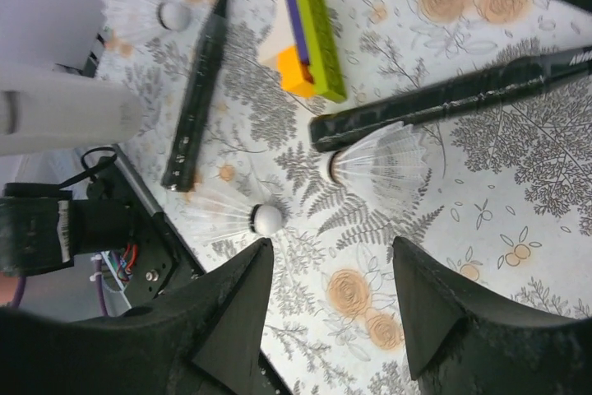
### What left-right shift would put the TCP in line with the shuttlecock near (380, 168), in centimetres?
3.0 cm right

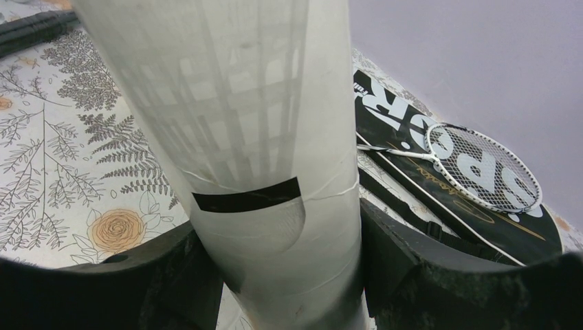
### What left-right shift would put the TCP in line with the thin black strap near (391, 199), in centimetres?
13.0 cm right

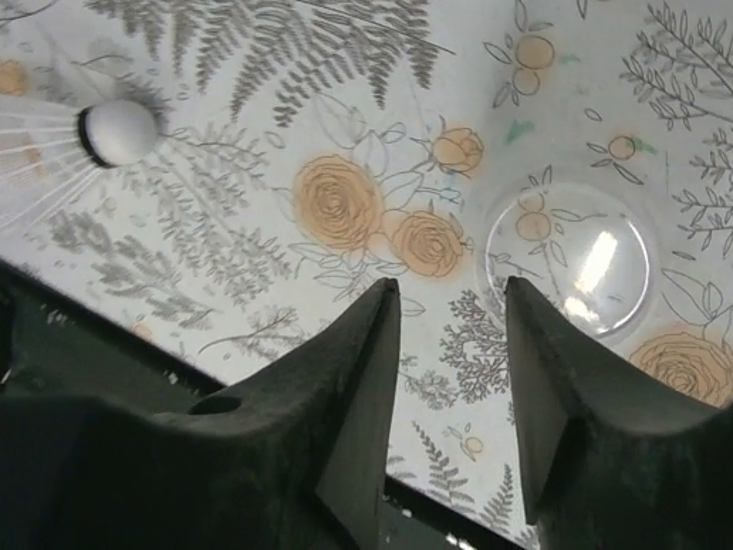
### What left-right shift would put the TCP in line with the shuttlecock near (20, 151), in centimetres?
20.9 cm left

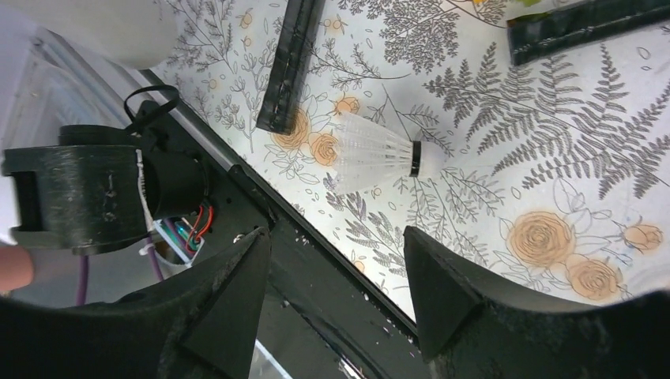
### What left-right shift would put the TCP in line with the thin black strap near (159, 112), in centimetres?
16.9 cm left

